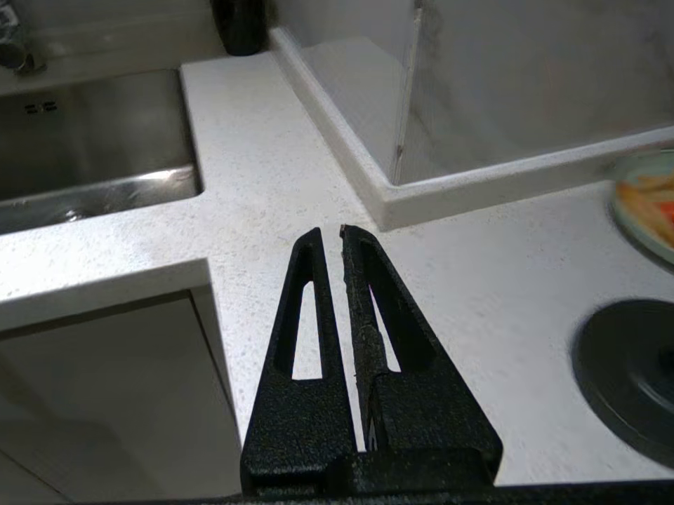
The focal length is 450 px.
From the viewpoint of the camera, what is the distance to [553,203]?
19.65 inches

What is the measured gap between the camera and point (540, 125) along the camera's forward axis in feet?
1.51

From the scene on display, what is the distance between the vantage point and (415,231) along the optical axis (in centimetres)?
46.5

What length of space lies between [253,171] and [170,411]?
1.219 feet

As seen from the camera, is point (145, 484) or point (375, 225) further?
point (145, 484)

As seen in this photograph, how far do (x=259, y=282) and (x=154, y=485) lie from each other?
0.61m

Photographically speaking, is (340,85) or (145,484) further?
(145,484)

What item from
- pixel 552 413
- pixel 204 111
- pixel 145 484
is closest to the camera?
pixel 552 413

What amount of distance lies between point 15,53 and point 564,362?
0.84 m

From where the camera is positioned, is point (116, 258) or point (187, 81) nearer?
point (116, 258)

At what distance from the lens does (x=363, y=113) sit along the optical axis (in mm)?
477

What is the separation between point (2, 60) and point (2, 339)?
1.582ft

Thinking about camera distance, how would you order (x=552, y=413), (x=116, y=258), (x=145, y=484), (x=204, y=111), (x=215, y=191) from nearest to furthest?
(x=552, y=413)
(x=116, y=258)
(x=215, y=191)
(x=204, y=111)
(x=145, y=484)

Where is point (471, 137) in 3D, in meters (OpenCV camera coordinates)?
(0.126, -0.109, 0.438)

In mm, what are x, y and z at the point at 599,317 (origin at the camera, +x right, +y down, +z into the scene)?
(209, 52, 377)

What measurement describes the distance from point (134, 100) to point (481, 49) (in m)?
0.63

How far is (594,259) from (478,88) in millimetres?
195

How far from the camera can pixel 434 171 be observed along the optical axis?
45.4 cm

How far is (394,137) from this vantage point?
1.366ft

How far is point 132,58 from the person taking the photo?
758mm

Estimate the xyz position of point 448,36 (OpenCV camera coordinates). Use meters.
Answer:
(0.086, -0.169, 0.360)

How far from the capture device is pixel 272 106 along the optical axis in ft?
2.12

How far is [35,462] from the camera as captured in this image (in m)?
0.62
